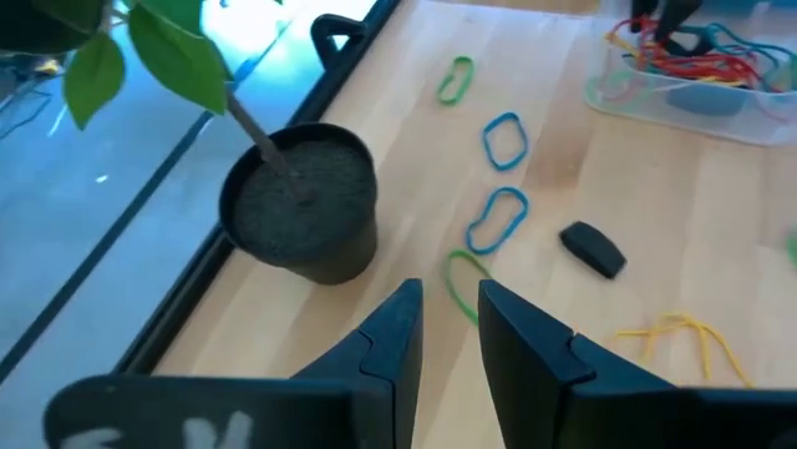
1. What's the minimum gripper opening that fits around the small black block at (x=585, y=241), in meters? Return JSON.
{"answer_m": 0.025}
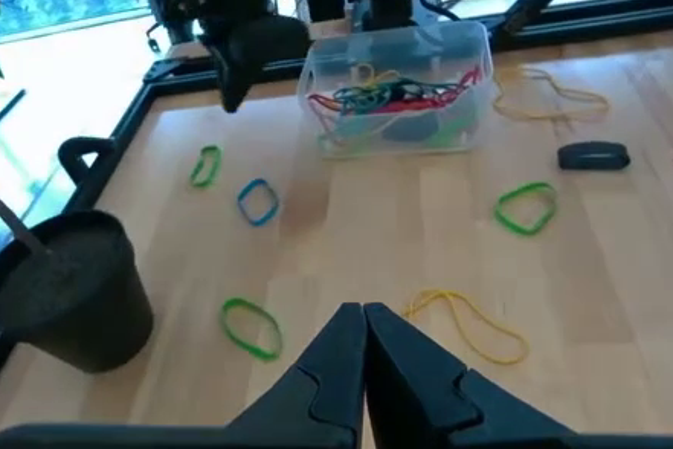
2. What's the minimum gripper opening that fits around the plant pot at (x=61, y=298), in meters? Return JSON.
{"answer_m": 0.136}
